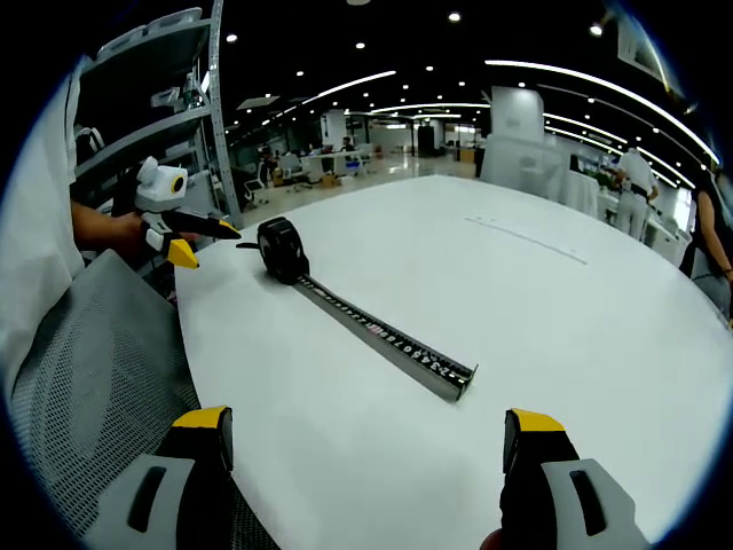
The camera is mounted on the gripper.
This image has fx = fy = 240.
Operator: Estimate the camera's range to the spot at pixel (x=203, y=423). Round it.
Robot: 8 centimeters
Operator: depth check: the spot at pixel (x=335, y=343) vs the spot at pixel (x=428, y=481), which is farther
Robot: The spot at pixel (x=335, y=343)
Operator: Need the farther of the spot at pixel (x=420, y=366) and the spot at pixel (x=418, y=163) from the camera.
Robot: The spot at pixel (x=418, y=163)
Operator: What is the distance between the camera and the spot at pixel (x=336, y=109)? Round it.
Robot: 480 centimeters
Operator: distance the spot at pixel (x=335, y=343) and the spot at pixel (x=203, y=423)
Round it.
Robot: 16 centimeters
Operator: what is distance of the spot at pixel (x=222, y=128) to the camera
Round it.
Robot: 72 centimeters
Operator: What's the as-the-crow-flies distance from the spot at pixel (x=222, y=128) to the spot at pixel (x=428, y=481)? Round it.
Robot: 121 centimeters
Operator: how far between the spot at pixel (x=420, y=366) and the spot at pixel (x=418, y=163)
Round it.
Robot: 559 centimeters
